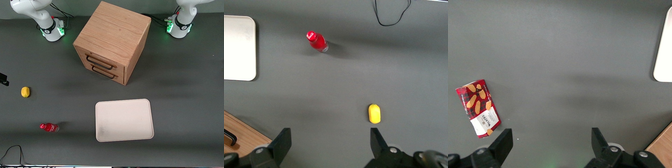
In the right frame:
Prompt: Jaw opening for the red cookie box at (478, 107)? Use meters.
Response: 0.114 meters.

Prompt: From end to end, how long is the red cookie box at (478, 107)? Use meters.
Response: 0.215 meters.

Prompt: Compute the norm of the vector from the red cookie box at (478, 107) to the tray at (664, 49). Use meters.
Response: 0.726 meters.

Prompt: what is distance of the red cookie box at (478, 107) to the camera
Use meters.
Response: 0.523 meters.

